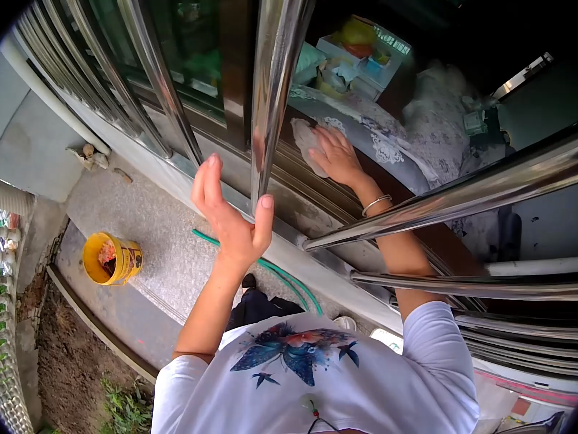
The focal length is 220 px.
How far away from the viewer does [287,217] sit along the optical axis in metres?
0.481

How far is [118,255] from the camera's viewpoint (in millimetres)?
974

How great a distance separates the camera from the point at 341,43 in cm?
141.8

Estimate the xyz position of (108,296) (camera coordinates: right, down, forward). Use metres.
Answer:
(-1.456, 0.614, 1.274)

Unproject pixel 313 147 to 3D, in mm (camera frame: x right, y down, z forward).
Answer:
(51, -148, 459)

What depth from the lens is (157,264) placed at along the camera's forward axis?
1.312m

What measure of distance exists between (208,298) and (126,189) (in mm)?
1671

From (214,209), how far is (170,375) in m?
0.258

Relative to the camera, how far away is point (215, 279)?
0.290 metres

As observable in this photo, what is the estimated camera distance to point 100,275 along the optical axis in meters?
0.932

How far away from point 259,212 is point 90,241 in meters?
1.374

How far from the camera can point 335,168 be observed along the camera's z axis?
437mm

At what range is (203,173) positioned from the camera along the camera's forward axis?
0.689ft

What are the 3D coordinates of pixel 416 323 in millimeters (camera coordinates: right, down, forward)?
(176, 143, 243)

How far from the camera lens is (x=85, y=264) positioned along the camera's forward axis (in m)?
0.913
